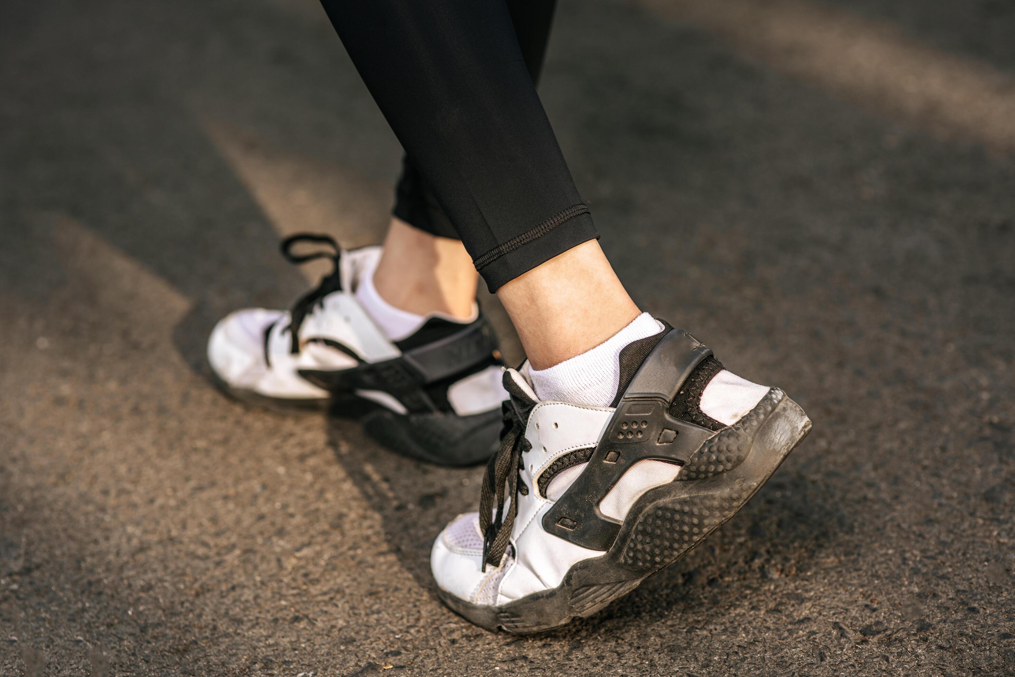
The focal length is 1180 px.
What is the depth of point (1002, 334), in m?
1.023
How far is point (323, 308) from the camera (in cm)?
93.7
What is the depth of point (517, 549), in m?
0.738
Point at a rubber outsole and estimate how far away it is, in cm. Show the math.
Pixel: (657, 528)
Edges: (486, 628), (809, 421)
Size in pixels = √((809 - 486)² + (628 - 421)²) = 384 px
Real size ≈ 22.2 cm
Distance from the camera = focal length × real size / size in pixels = 1180 × 22.2 / 384 = 68.2 cm
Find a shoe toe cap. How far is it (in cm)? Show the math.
Pixel: (460, 558)
Edges: (459, 516), (463, 599)
Size in pixels = √((463 - 459)² + (599 - 516)²) = 83 px
Real size ≈ 5.4 cm
Distance from the camera = focal length × real size / size in pixels = 1180 × 5.4 / 83 = 76.8 cm
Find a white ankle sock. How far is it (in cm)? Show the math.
Pixel: (592, 369)
Edges: (540, 399), (659, 324)
Size in pixels = √((659 - 540)² + (399 - 324)²) = 141 px
Real size ≈ 8.2 cm
Distance from the camera = focal length × real size / size in pixels = 1180 × 8.2 / 141 = 68.6 cm
